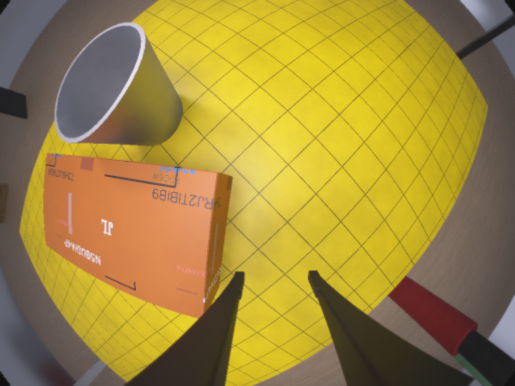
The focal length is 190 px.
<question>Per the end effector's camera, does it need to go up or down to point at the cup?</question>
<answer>up</answer>
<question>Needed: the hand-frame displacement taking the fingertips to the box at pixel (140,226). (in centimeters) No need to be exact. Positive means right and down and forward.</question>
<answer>[-9, -4, -1]</answer>
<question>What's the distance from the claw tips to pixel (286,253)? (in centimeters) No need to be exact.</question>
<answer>4</answer>
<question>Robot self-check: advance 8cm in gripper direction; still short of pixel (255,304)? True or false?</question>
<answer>False.</answer>
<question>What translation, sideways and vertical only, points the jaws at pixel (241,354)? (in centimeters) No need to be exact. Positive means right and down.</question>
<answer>[-3, 14]</answer>
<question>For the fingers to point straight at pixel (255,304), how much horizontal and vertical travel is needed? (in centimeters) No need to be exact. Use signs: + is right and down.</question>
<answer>[-2, 6]</answer>
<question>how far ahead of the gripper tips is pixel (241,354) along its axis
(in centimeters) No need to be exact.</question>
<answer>4</answer>
